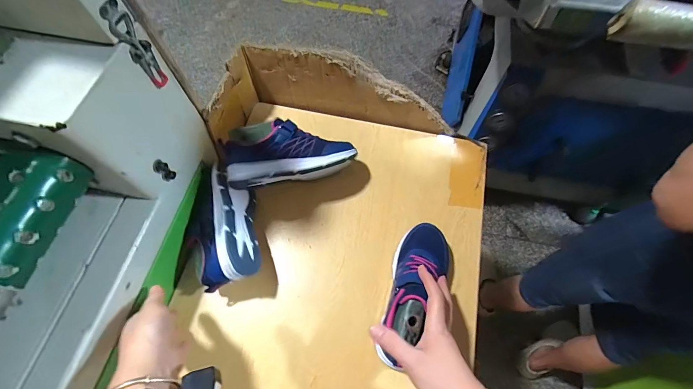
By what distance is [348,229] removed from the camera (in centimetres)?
56.1

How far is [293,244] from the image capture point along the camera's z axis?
54.9 cm

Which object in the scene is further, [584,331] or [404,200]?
[584,331]

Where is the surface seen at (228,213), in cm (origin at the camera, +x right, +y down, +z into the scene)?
(-17.3, 2.9, 47.7)

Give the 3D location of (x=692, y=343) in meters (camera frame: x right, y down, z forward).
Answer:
(0.599, 0.258, 0.561)

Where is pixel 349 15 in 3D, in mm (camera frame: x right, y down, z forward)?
(16, -1041, 1880)

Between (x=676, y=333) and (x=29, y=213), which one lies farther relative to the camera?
(x=676, y=333)

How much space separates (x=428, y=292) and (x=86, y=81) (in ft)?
1.44

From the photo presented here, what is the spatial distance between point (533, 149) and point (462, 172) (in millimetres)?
673

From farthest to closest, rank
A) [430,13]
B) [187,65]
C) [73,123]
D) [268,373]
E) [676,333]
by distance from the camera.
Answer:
1. [430,13]
2. [187,65]
3. [676,333]
4. [268,373]
5. [73,123]

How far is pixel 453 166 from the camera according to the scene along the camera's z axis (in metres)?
0.61

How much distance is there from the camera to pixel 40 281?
1.313 ft

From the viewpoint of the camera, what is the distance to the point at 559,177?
3.706 ft

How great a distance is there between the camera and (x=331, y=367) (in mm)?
472

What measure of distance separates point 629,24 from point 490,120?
484mm

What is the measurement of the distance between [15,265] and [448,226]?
0.56m

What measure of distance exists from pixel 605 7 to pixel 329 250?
54.0 cm

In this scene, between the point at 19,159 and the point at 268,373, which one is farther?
the point at 268,373

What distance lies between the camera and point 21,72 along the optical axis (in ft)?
1.06

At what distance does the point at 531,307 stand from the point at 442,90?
1126mm

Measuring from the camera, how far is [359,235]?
557mm

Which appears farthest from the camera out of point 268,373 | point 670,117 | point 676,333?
point 670,117

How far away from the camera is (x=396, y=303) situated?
17.20 inches
